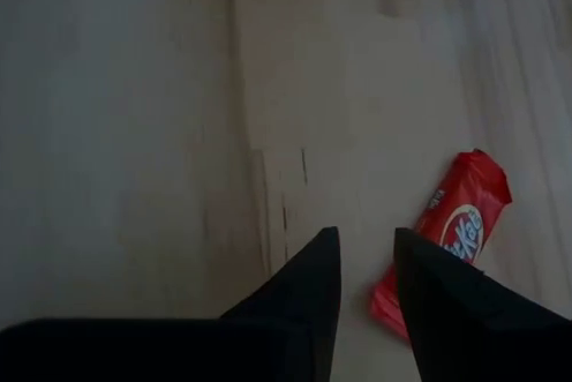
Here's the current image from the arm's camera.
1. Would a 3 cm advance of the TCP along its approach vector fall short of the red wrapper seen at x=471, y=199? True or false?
True.
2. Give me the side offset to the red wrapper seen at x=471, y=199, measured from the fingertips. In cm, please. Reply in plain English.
In the left-right direction, the red wrapper seen at x=471, y=199 is displaced from the claw by 5.0 cm to the right.
